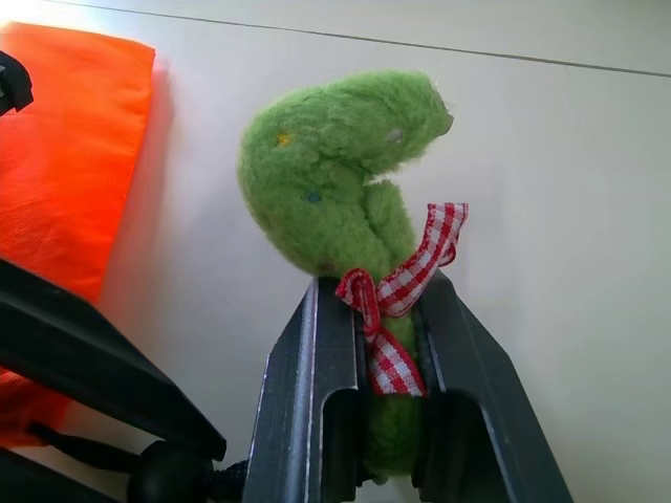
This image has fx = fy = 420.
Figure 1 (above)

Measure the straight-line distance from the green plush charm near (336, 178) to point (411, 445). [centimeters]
approx. 4.7 cm
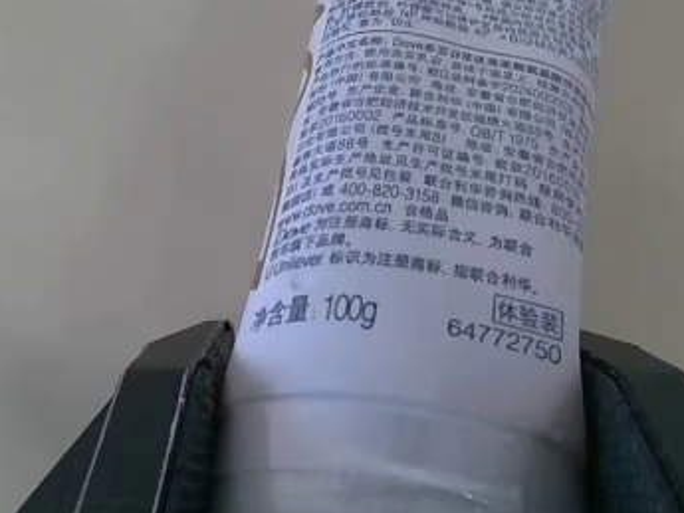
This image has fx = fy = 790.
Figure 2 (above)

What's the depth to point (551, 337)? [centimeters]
approx. 7.9 cm
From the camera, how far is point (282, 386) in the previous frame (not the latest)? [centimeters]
approx. 5.8 cm
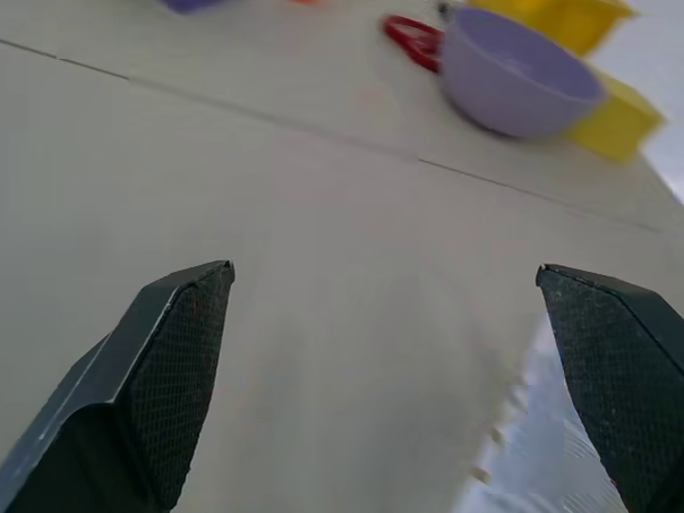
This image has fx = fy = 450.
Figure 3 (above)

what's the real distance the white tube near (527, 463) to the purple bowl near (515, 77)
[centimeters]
approx. 26.7 cm
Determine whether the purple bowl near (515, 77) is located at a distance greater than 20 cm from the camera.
yes
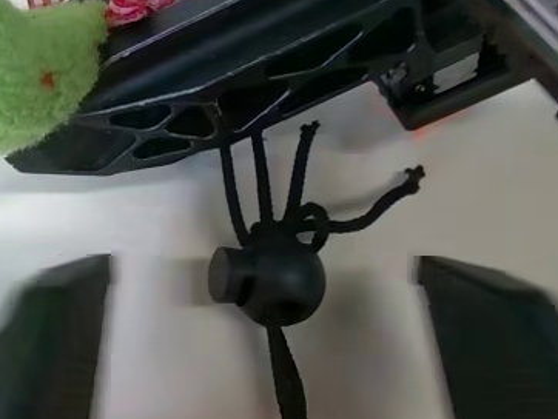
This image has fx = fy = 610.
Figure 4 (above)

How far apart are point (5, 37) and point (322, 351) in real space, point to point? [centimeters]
approx. 7.4 cm
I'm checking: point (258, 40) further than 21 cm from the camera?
no
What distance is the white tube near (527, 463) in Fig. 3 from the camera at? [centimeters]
approx. 16.7 cm
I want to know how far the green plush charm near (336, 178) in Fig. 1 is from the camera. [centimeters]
approx. 7.8 cm
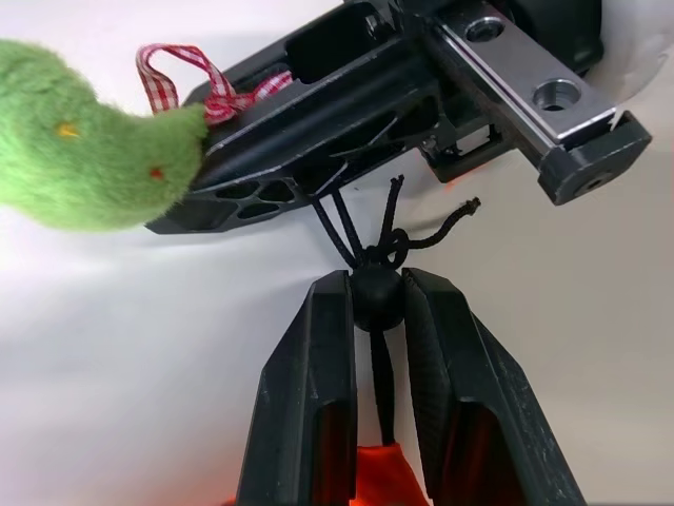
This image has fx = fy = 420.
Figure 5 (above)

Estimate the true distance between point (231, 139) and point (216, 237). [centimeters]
approx. 3.7 cm
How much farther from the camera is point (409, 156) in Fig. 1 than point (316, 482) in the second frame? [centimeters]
2.0 cm
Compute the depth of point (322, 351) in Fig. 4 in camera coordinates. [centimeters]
approx. 11.1 cm
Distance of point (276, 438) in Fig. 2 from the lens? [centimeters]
approx. 7.4 cm
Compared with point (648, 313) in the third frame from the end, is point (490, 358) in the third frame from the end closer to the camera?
no
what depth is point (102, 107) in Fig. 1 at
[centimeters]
approx. 17.7 cm
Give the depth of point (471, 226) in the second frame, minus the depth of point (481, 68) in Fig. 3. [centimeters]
-24.1 cm
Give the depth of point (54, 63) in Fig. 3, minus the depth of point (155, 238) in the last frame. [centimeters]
11.4 cm
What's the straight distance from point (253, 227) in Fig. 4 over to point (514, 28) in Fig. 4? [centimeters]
approx. 5.4 cm
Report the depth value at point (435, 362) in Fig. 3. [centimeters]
approx. 18.4 cm
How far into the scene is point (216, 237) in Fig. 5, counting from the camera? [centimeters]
approx. 11.9 cm
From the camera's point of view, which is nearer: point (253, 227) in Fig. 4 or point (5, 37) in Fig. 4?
point (5, 37) in Fig. 4
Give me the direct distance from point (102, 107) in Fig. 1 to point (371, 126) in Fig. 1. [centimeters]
approx. 14.9 cm
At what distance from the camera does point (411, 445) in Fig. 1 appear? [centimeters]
approx. 6.3 cm
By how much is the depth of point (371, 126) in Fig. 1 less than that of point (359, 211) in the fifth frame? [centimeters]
4.4 cm
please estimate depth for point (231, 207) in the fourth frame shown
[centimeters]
approx. 12.4 cm
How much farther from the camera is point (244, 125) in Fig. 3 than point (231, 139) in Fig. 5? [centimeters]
16.1 cm
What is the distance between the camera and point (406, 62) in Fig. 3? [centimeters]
approx. 39.8 cm
